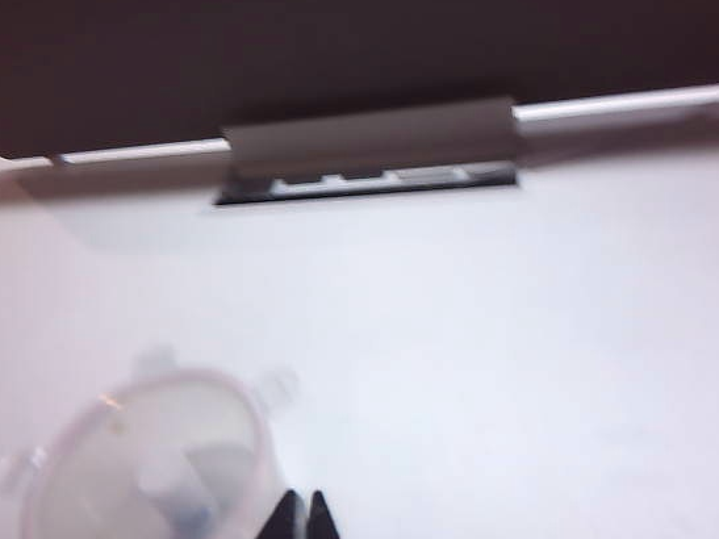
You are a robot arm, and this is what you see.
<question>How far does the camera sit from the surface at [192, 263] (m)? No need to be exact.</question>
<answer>0.67</answer>
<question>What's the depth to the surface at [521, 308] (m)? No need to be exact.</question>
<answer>0.52</answer>
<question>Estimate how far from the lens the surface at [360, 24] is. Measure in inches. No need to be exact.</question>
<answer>26</answer>
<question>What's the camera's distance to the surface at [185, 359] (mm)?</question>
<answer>559</answer>
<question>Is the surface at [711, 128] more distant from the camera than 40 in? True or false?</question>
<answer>False</answer>
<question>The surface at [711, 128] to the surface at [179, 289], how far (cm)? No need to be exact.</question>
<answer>60</answer>
